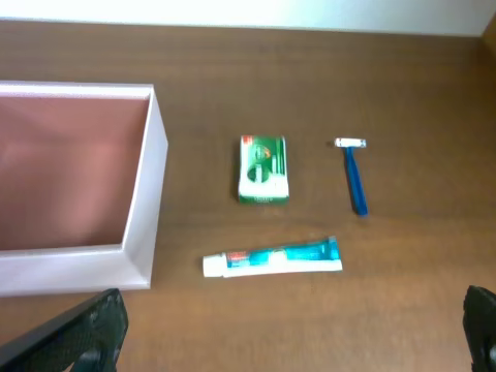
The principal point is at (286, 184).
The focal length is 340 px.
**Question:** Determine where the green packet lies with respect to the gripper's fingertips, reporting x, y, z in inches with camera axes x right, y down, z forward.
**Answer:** -1.1, -1.8, 11.8

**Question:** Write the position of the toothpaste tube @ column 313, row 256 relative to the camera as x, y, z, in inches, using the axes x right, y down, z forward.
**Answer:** 1.1, 3.0, 14.2

